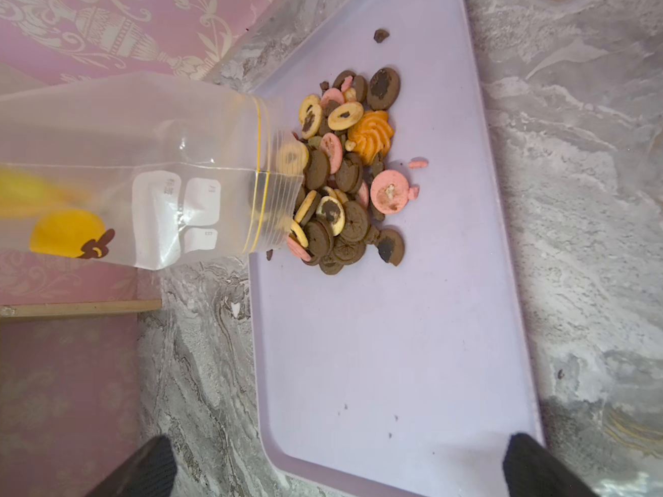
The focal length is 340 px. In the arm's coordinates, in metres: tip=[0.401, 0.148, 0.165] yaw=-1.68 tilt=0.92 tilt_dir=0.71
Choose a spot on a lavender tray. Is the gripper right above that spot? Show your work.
Lavender tray: pixel (399, 356)
Where the gripper would land: (509, 375)
Offset right in the image ≈ -0.077 m
Offset up in the image ≈ 0.002 m
Image right, in the arm's axes = (cos(yaw), sin(yaw)) = (cos(-1.68), sin(-1.68)) = (-0.109, -0.994)
Image up, in the arm's axes = (-sin(yaw), cos(yaw)) = (0.994, -0.109)
Move = offset right * image right + offset up * image up = -0.077 * (-0.109, -0.994) + 0.002 * (0.994, -0.109) = (0.010, 0.076) m
Target = tip + move = (0.401, 0.148) + (0.010, 0.076) = (0.411, 0.224) m
Distance to move = sqrt(0.010^2 + 0.076^2) = 0.077 m
Lined up (within 0.02 m)? 0.077 >= 0.02, so no
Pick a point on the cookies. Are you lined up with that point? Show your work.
Cookies: pixel (343, 184)
Where the gripper would land: (509, 375)
Offset right in the image ≈ -0.110 m
Offset up in the image ≈ 0.127 m
Image right, in the arm's axes = (cos(yaw), sin(yaw)) = (cos(-1.68), sin(-1.68)) = (-0.109, -0.994)
Image up, in the arm's axes = (-sin(yaw), cos(yaw)) = (0.994, -0.109)
Move = offset right * image right + offset up * image up = -0.110 * (-0.109, -0.994) + 0.127 * (0.994, -0.109) = (0.138, 0.095) m
Target = tip + move = (0.401, 0.148) + (0.138, 0.095) = (0.539, 0.243) m
Distance to move = sqrt(0.138^2 + 0.095^2) = 0.168 m
Lined up (within 0.02 m)? 0.168 >= 0.02, so no
